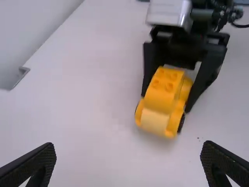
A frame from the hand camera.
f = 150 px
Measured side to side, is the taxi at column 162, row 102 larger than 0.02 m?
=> yes
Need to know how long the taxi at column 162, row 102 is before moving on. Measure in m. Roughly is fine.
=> 0.08
